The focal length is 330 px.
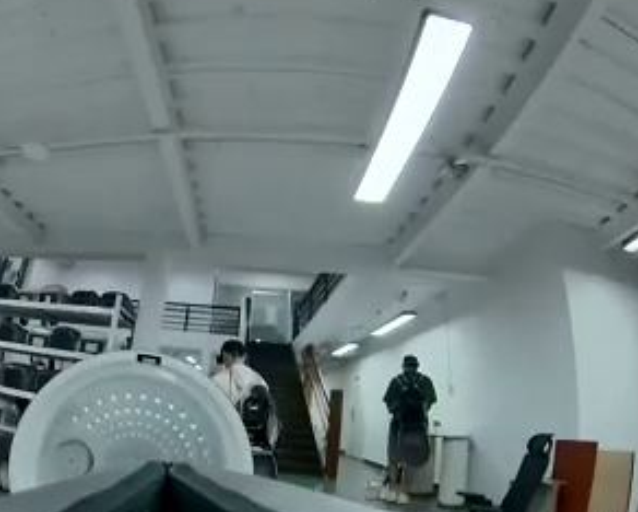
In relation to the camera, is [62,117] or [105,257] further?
[105,257]

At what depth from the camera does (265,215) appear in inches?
119.50

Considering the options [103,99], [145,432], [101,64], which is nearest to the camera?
[145,432]

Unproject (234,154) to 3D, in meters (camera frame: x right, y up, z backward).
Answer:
(-0.555, 0.734, -2.299)

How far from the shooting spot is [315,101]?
1.981 meters

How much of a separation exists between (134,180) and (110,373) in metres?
2.545

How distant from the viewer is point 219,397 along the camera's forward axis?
0.345 meters

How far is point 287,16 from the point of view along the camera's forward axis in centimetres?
148.5

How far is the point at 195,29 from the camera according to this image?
1449 mm

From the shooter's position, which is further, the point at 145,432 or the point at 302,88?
the point at 302,88

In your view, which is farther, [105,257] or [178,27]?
[105,257]

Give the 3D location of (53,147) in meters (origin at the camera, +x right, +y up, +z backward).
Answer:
(-1.820, 0.888, -1.837)

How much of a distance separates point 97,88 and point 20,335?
2.403 metres

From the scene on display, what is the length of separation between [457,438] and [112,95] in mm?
4260

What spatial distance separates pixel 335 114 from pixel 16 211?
10.076ft

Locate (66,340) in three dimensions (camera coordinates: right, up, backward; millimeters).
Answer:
(-2115, -710, -2189)

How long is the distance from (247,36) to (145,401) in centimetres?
177.9

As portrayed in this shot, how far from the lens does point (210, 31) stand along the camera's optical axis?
1.480 meters

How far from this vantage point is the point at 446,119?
7.035ft

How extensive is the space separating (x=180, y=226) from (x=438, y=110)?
239.0cm

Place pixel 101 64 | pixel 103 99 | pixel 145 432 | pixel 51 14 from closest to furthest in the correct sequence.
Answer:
pixel 145 432 < pixel 51 14 < pixel 101 64 < pixel 103 99

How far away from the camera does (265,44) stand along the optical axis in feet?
5.274

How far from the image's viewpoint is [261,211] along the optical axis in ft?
9.752
